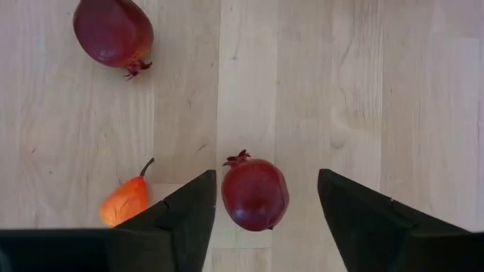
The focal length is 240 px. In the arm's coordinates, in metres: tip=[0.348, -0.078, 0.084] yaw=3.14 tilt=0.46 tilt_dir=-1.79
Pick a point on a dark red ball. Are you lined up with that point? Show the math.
Dark red ball: pixel (255, 193)
Going straight down, the gripper lands at: (249, 171)
Error right in the picture: about 0.003 m
Error up in the picture: about -0.013 m
Picture right, in the arm's axes = (cos(yaw), sin(yaw)) = (cos(3.14), sin(3.14)) = (-1.000, 0.002)
Picture up, in the arm's axes = (-sin(yaw), cos(yaw)) = (-0.002, -1.000)
Move = error right * picture right + error up * picture up = 0.003 * (-1.000, 0.002) + (-0.013) * (-0.002, -1.000) = (-0.003, 0.013) m
Target = tip + move = (0.348, -0.078) + (-0.003, 0.013) = (0.345, -0.065) m
Distance to move = sqrt((-0.003)^2 + 0.013^2) = 0.013 m
Lined up (within 0.02 m)? 0.013 < 0.02, so yes
